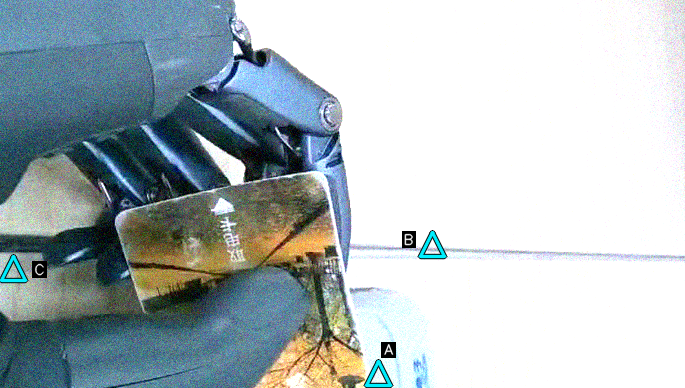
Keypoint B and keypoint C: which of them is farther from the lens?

keypoint B

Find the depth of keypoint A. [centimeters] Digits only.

14.9

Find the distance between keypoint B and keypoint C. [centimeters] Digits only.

14.7

